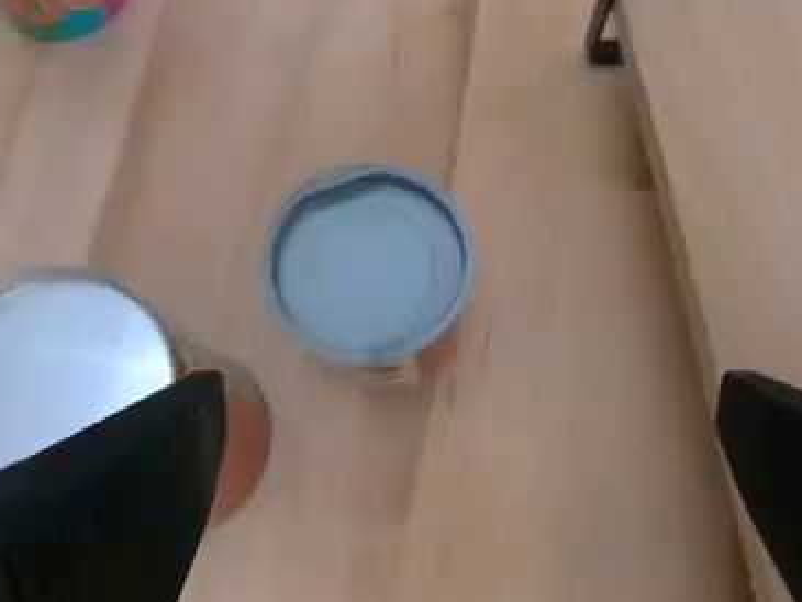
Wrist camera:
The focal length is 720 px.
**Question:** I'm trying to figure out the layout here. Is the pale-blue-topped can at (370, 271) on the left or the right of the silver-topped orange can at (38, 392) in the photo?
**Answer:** Right.

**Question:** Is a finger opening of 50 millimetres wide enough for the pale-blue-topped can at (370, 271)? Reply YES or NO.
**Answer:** NO.

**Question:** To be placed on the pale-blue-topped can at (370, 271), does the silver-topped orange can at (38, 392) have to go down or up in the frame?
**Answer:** Up.

